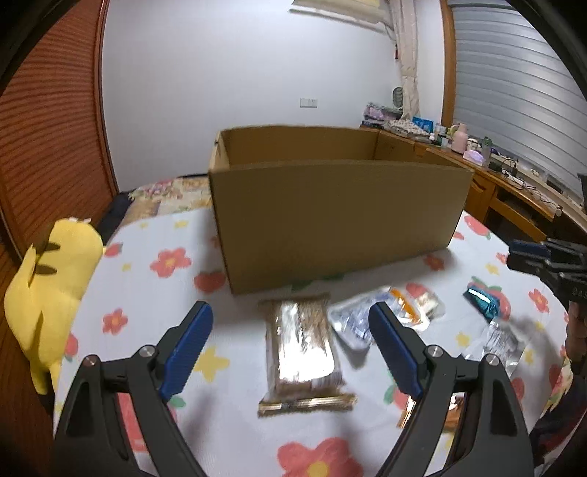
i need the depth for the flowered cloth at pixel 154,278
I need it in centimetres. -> 22 cm
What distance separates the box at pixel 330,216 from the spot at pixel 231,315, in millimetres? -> 121 mm
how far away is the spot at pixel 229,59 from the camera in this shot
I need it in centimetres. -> 135 cm
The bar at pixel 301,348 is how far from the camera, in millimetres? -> 143 mm
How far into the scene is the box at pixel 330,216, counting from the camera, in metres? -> 0.18 m
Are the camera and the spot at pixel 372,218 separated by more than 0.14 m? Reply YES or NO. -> YES
